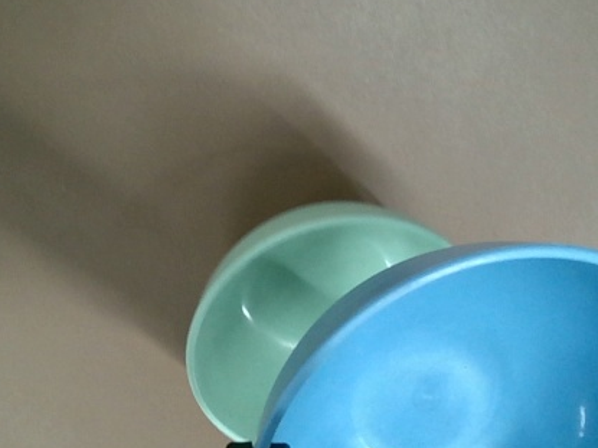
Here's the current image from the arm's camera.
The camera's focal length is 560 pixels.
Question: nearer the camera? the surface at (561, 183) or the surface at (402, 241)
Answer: surface at (402, 241)

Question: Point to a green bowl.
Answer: (280, 317)

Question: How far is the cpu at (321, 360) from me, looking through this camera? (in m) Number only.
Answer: can't see any cpu

